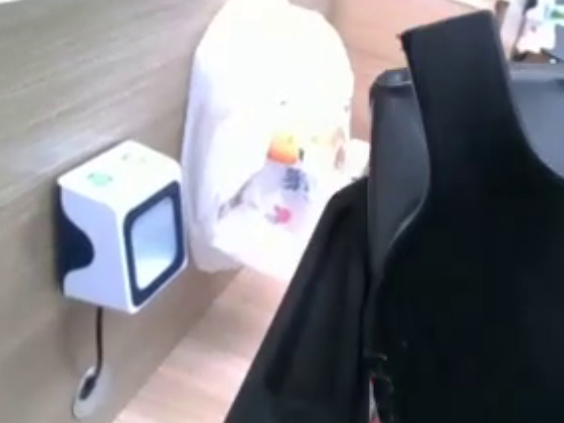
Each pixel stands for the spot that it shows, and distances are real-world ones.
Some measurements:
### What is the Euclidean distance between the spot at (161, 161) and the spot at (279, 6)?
7.8 inches

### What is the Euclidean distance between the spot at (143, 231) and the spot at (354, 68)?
24.0 inches

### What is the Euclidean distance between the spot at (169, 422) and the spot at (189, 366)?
3.6 inches

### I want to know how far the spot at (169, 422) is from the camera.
29.9 inches

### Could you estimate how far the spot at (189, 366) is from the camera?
32.9 inches

